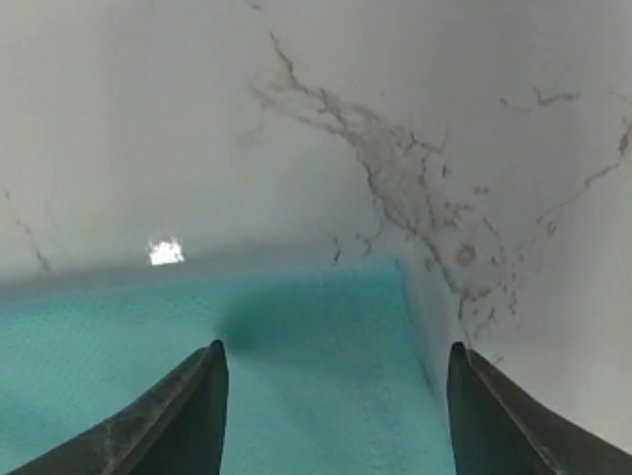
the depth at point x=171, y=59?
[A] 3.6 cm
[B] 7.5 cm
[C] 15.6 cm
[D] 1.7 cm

C

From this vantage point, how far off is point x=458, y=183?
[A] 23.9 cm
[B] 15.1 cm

B

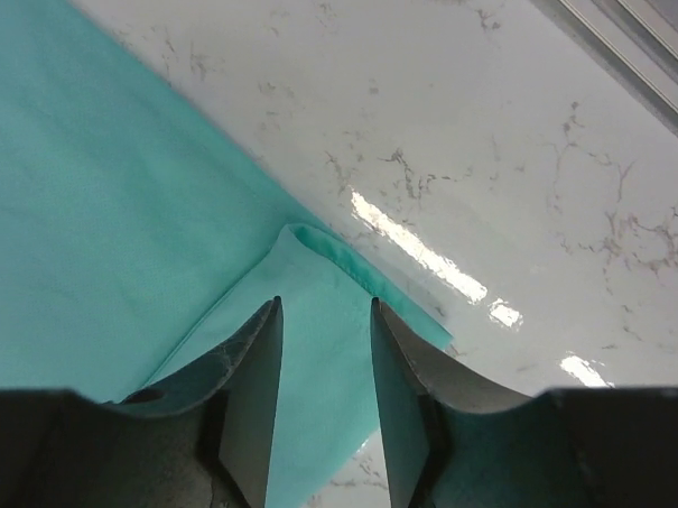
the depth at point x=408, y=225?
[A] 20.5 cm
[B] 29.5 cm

A

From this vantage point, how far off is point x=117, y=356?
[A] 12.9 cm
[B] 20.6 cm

B

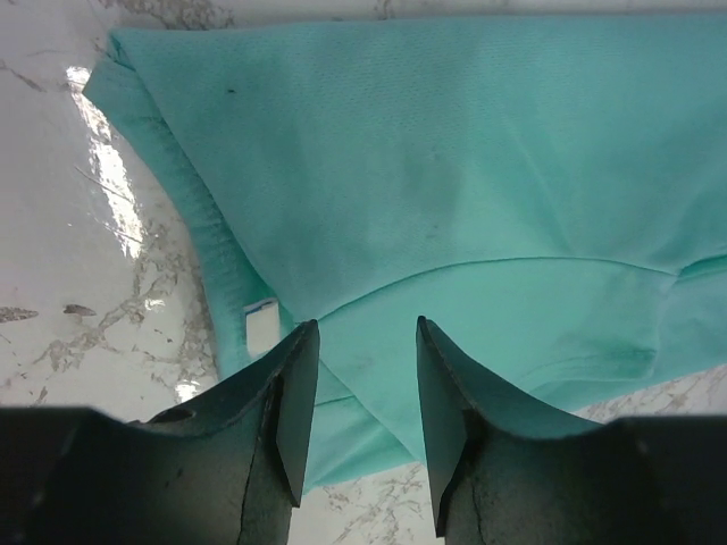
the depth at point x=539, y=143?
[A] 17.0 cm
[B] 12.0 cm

A

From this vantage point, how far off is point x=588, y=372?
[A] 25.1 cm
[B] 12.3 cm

A

